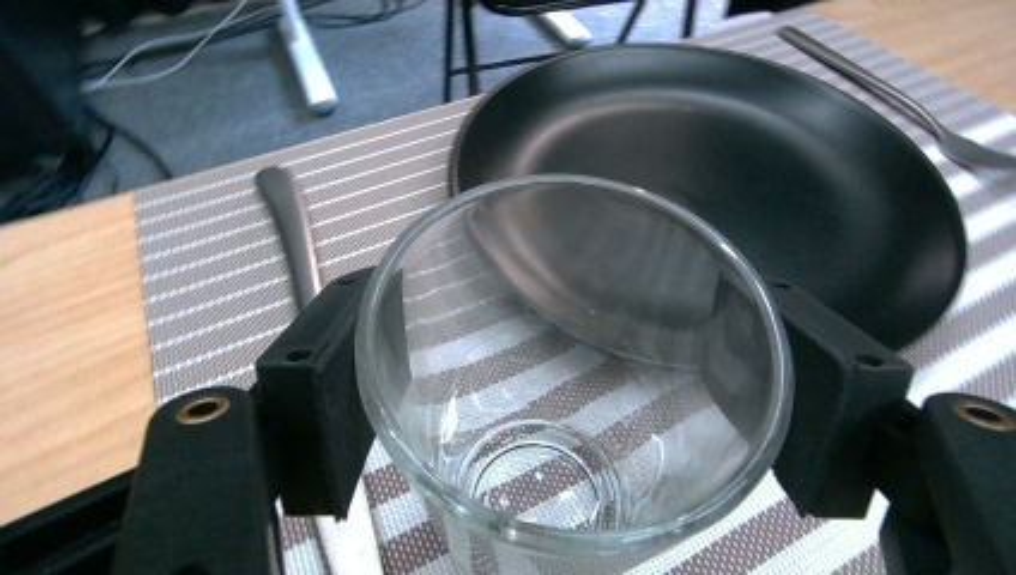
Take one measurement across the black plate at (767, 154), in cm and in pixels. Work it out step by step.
Real size ~ 21.0 cm
Opposite edges: (498, 87), (966, 251)
Apparent size = sqrt((966 - 498)**2 + (251 - 87)**2) = 496 px
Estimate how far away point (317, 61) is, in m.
1.41
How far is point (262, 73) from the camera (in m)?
1.43
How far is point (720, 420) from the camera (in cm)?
9.0
